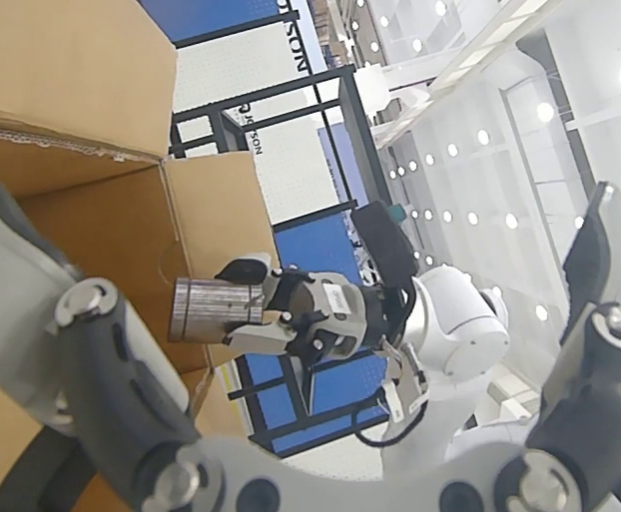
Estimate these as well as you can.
[request] Compared to the spot at (268, 162), how much farther from the lens is the spot at (560, 116)?
A: 4 ft
B: 7 ft
C: 20 ft
D: 12 ft
[reply] B
[request] How much distance separates the camera from the spot at (472, 100)?
A: 21 ft
B: 12 ft
[reply] A
[request] Depth ordering question: the spot at (24, 353) in front of the spot at (496, 129) relative to the camera?
A: No
B: Yes
[reply] B
[request] Does the camera see the spot at (431, 123) from a shorter distance than the spot at (591, 157)?
A: No
B: Yes
[reply] A
[request] Please give distance of the spot at (496, 129) from the spot at (560, 116). (Unit: feet)
[reply] 3 ft
